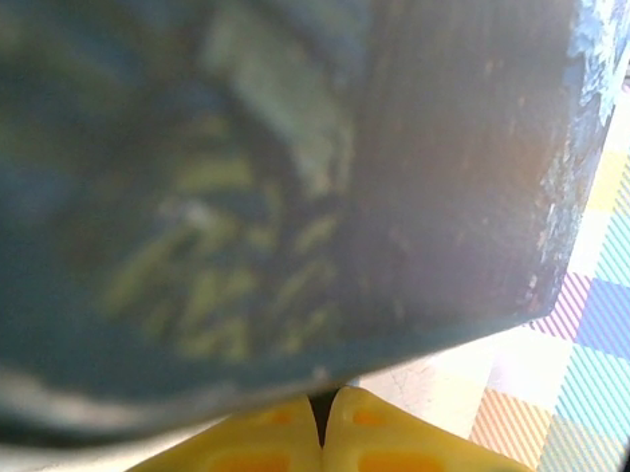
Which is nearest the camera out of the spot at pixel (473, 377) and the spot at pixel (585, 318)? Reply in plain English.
The spot at pixel (473, 377), I think.
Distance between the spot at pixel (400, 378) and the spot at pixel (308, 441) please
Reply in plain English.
About 244 mm apart.
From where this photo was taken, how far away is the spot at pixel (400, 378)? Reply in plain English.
It's 305 mm away.
